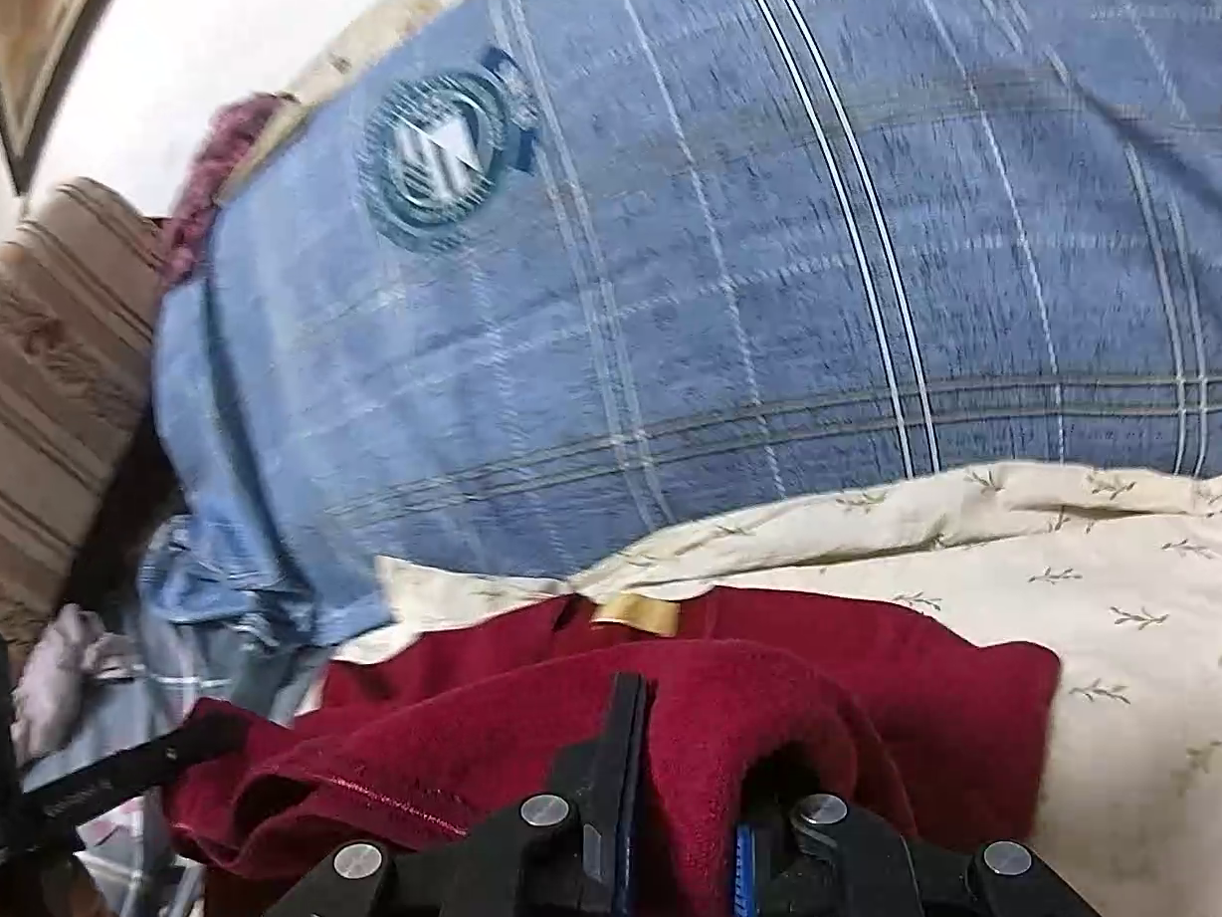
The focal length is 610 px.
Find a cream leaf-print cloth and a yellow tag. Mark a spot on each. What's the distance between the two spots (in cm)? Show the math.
Cream leaf-print cloth: at (1188, 665), depth ≈ 16.7 cm
Yellow tag: at (636, 611), depth ≈ 31.9 cm
Difference across the image ≈ 21.6 cm
Depth difference = 31.9 − 16.7 = 15.2 cm
Distance = √(difference across the image² + depth difference²) = √(21.6² + 15.2²) = 26.4 cm
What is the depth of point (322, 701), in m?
0.322
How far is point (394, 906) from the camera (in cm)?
6.1
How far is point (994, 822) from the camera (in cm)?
16.2
